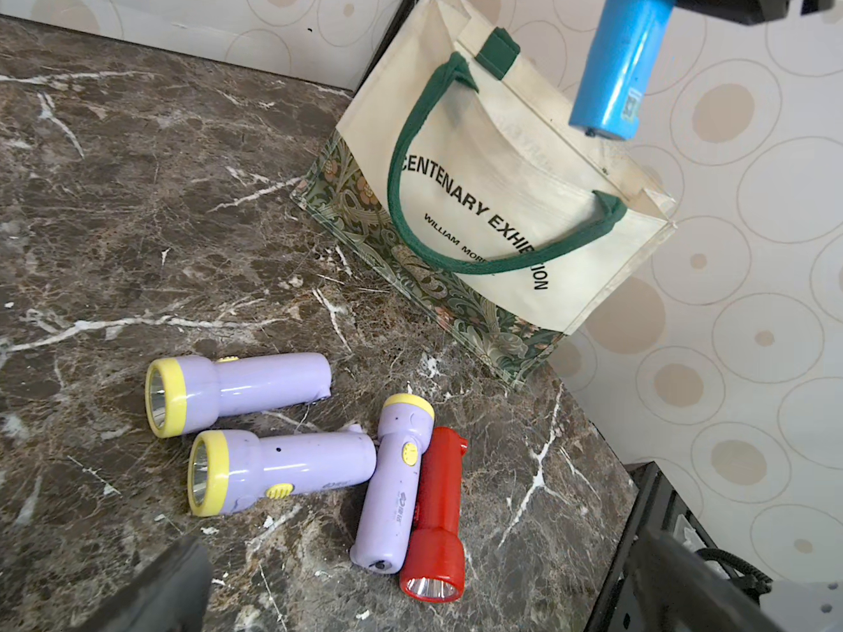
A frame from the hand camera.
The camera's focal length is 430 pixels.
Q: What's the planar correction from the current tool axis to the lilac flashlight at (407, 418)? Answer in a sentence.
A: The in-plane displacement from the gripper axis to the lilac flashlight at (407, 418) amounts to 0.4 inches to the left and 5.4 inches down.
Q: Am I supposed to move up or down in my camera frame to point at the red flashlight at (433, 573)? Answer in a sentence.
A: To point straight at the red flashlight at (433, 573), the robot's hand shifts in its camera picture down.
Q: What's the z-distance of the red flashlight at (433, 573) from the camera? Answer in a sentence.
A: Looking through the camera, the red flashlight at (433, 573) is about 11.3 inches away.
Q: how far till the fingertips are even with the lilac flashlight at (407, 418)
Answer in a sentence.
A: Along the tool axis, the lilac flashlight at (407, 418) sits beyond the tool tip by 8.2 inches.
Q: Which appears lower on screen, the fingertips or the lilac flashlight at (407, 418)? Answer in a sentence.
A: The fingertips are lower in the camera image.
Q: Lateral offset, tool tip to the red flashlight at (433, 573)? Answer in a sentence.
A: Measured sideways from the fingers, the position of the red flashlight at (433, 573) is 0.3 inches to the right.
